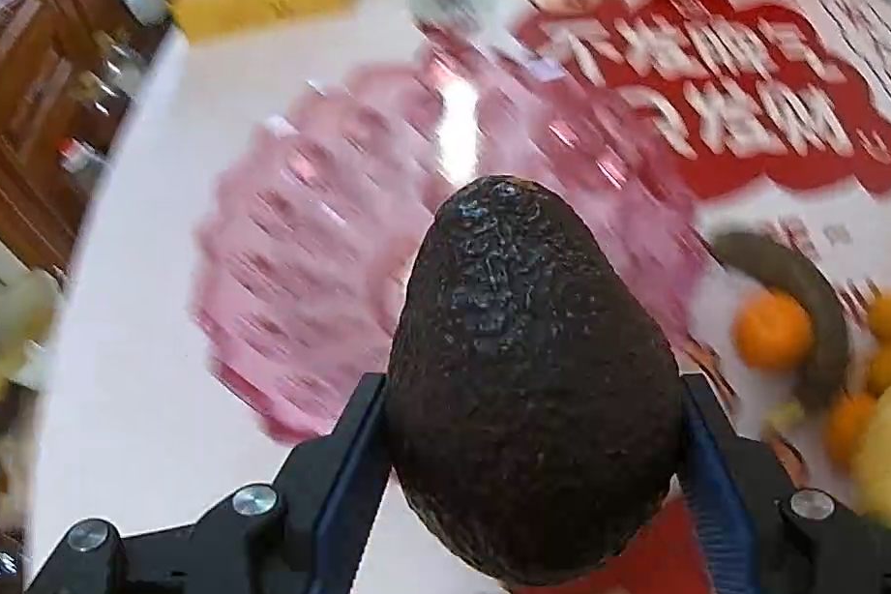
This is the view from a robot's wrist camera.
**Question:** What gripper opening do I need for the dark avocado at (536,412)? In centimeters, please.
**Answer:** 5.4

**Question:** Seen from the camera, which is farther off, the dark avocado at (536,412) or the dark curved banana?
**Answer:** dark curved banana

